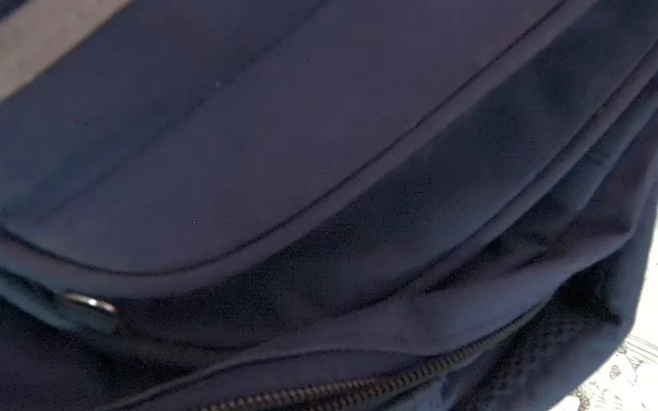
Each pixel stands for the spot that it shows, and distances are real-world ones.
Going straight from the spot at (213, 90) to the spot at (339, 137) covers 1 in.
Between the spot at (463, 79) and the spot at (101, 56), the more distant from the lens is the spot at (463, 79).
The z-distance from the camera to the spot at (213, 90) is 3 in.
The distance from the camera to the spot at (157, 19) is 3 in.
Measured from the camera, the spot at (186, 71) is 3 in away.
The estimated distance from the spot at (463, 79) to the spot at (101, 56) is 3 in.
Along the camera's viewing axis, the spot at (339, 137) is 4 in out.
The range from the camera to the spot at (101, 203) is 3 in.
